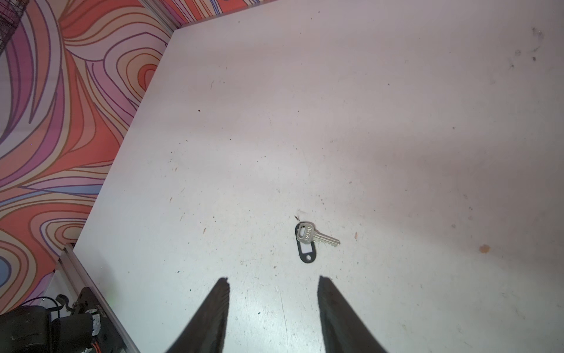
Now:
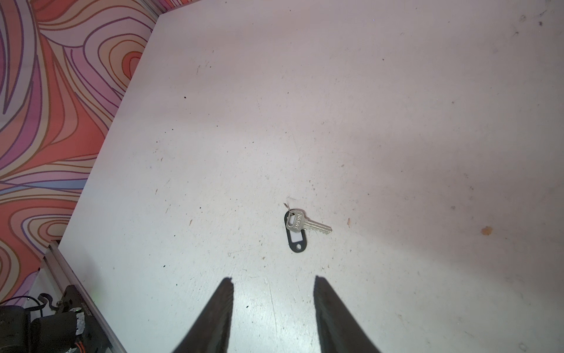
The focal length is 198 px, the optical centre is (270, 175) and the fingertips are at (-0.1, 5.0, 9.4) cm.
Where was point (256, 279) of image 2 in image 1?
[267, 287]
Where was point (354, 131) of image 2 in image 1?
[361, 151]
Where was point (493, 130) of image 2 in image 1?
[491, 156]
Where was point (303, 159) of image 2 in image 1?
[313, 174]
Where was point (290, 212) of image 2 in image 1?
[300, 224]
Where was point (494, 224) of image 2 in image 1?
[491, 243]
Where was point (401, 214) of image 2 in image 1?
[405, 230]
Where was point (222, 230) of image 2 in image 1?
[235, 239]
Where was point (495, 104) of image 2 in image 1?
[493, 132]
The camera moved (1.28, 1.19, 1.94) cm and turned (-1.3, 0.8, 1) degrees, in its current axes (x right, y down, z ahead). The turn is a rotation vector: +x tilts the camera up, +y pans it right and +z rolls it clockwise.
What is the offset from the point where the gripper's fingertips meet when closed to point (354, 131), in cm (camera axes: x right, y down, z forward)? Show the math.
Same point in image 1: (361, 151)
Lens distortion: small, but non-square pixels can throw off triangulation
Estimated depth ≈ 24.4 cm
Right of the camera ≈ 10.3 cm
Down from the camera ≈ -5.1 cm
From the fingertips = (right, down, depth) - fingertips = (10.3, -5.1, 24.4) - (-0.1, 5.0, 9.4) = (10.4, -10.1, 15.0) cm
Between the fingers? no
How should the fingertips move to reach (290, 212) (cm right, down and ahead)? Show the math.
Same point in image 1: (300, 224)
Lens distortion: small
Corrected for the turn = (300, 224) rotated by (1.3, -0.8, -1) degrees = (298, 219)
Shift in x = 298 - 290 = 8 px, too small to triangulate
Estimated depth ≈ 25.0 cm
Right of the camera ≈ 2.4 cm
Down from the camera ≈ 4.3 cm
From the fingertips = (right, down, depth) - fingertips = (2.4, 4.3, 25.0) - (-0.1, 5.0, 9.4) = (2.5, -0.7, 15.6) cm
Between the fingers? no
